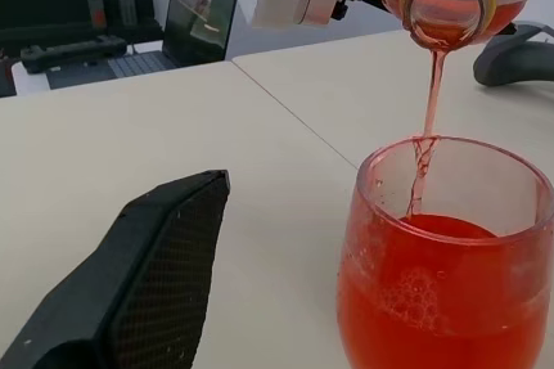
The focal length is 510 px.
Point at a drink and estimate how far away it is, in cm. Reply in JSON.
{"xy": [441, 350], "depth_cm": 14.2}
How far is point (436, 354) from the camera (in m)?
0.143
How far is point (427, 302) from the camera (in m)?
0.141
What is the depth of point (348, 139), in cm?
51.5
